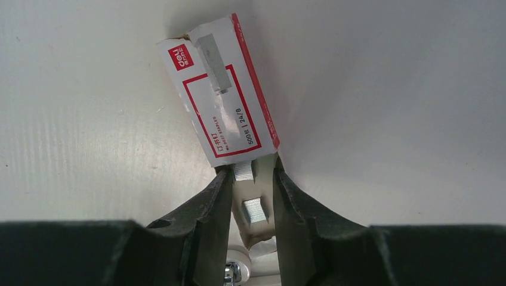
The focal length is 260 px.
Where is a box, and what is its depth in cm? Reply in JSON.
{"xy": [206, 58], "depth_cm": 11.2}
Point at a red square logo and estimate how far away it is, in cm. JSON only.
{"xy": [179, 55], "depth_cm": 11.5}
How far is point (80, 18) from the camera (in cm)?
12.5
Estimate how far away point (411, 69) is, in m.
0.127
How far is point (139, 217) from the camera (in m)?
0.170
